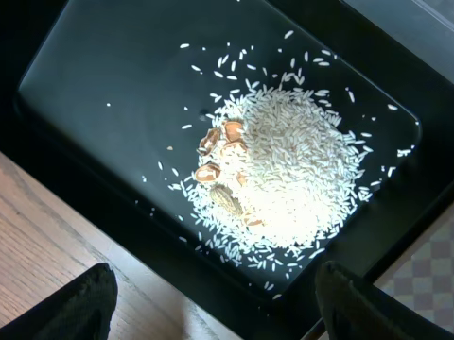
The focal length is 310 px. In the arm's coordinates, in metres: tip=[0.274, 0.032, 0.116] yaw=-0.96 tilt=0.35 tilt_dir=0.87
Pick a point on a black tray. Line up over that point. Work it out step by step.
Black tray: pixel (88, 145)
Spot straight below the gripper: (227, 199)
Error right in the image ≈ -0.104 m
Error up in the image ≈ 0.035 m
Image right, in the arm's axes = (cos(yaw), sin(yaw)) = (cos(-0.96), sin(-0.96)) = (0.574, -0.819)
Image up, in the arm's axes = (-sin(yaw), cos(yaw)) = (0.819, 0.574)
Move = error right × image right + error up × image up = -0.104 × (0.574, -0.819) + 0.035 × (0.819, 0.574) = (-0.031, 0.105) m
Target = tip + move = (0.274, 0.032) + (-0.031, 0.105) = (0.243, 0.137) m
Distance to move = √((-0.031)² + 0.105²) = 0.109 m
Lined up to begin with (within 0.02 m)? 0.109 ≥ 0.02, so no
